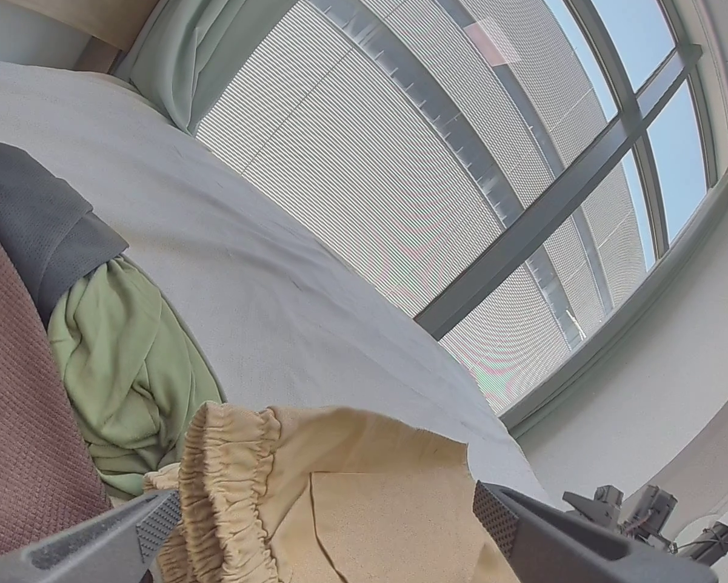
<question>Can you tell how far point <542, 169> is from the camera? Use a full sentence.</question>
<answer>The camera sees point <542, 169> at a depth of 1413 mm.</answer>
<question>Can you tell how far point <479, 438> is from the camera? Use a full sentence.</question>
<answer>The camera sees point <479, 438> at a depth of 705 mm.</answer>
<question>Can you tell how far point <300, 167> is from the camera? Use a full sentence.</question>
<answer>The camera sees point <300, 167> at a depth of 1082 mm.</answer>
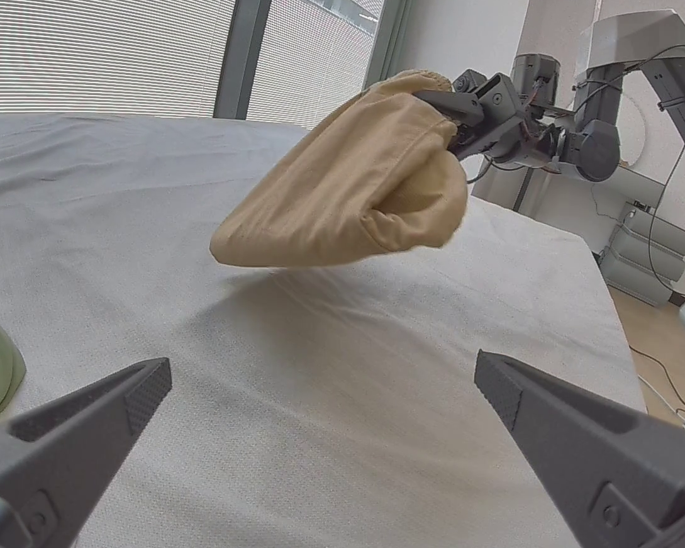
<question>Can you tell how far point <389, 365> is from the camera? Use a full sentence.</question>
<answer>The camera sees point <389, 365> at a depth of 314 mm.</answer>
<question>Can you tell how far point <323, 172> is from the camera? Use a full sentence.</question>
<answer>The camera sees point <323, 172> at a depth of 230 mm.</answer>
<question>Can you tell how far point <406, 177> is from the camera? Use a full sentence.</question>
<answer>The camera sees point <406, 177> at a depth of 201 mm.</answer>
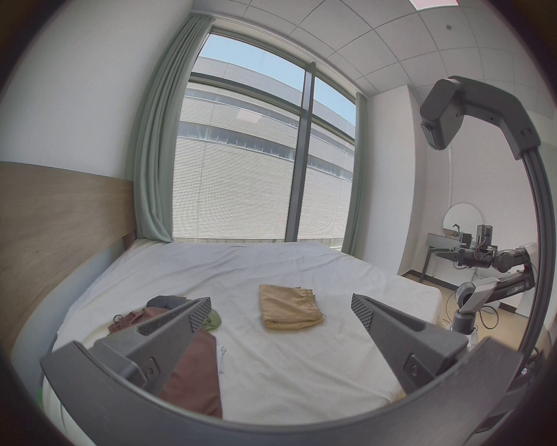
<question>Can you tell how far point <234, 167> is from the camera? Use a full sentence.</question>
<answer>The camera sees point <234, 167> at a depth of 1432 mm.</answer>
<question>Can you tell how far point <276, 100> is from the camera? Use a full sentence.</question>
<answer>The camera sees point <276, 100> at a depth of 1453 mm.</answer>
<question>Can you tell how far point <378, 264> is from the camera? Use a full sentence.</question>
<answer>The camera sees point <378, 264> at a depth of 1878 mm.</answer>
